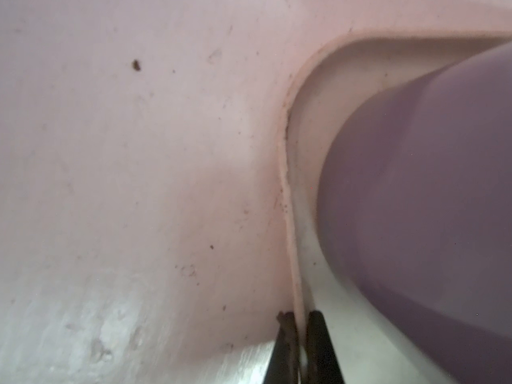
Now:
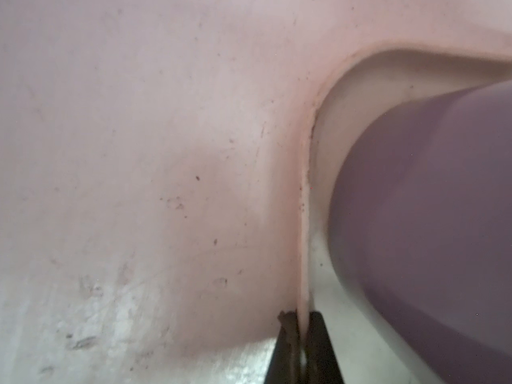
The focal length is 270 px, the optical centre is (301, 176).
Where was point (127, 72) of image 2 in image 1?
[153, 148]
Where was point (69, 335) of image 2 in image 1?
out of view
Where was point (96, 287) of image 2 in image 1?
[106, 352]
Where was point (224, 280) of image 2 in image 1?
[230, 344]
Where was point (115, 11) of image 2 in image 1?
[147, 94]
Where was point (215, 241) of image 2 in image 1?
[224, 307]
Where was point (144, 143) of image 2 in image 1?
[164, 214]
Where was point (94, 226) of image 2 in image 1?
[110, 293]
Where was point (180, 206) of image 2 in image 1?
[193, 273]
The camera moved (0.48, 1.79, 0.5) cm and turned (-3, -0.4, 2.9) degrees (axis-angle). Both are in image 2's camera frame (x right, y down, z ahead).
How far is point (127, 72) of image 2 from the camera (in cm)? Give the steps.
In image 1: (153, 148)
Lens distortion: small, but non-square pixels can throw off triangulation
Depth by eye ~ 7.6 cm
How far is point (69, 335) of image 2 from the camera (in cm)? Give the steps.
In image 1: out of view, so can't triangulate
Depth by eye ~ 8.0 cm
